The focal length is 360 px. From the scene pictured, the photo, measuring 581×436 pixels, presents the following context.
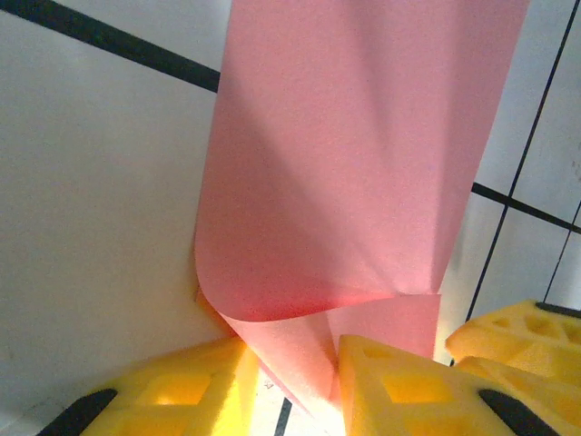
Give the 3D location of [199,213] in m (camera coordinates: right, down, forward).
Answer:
(-0.019, -0.001, 0.075)

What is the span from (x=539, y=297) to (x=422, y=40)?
0.194m

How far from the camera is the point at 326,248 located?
99 millimetres

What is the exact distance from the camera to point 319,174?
9.1cm

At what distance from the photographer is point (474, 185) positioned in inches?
5.44

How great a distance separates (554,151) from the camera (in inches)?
6.84

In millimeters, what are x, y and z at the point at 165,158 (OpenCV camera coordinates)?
(-23, -12, 68)

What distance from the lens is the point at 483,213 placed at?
0.485 ft

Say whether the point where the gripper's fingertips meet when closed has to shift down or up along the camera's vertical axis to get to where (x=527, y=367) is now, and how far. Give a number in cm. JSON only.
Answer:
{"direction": "down", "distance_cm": 1.8}

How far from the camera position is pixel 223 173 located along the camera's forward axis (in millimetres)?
76

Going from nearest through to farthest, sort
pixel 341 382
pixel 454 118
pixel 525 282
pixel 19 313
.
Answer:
pixel 19 313 < pixel 341 382 < pixel 454 118 < pixel 525 282

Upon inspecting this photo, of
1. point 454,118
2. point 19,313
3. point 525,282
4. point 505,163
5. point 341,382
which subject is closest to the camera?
point 19,313

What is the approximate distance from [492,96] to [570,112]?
0.256ft

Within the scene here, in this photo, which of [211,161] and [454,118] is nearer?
[211,161]

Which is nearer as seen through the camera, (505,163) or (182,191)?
(182,191)

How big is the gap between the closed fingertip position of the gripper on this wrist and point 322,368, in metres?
0.011

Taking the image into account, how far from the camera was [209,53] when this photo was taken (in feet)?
0.222

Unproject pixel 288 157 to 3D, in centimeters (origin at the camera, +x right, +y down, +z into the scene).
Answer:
(0.0, -1.5, 8.4)

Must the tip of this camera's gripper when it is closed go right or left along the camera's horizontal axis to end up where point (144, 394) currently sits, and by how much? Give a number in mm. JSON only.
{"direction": "left", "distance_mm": 27}

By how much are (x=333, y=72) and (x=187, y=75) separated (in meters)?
0.036

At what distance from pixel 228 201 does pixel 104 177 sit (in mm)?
25

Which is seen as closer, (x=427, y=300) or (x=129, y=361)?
(x=129, y=361)

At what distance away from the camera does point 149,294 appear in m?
0.073

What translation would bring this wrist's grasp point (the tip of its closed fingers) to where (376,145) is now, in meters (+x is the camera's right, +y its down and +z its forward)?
(0.023, -0.055, 0.007)

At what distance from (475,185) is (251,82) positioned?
4.10 inches

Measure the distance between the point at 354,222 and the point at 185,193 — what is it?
0.051m

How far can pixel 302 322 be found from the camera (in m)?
0.094
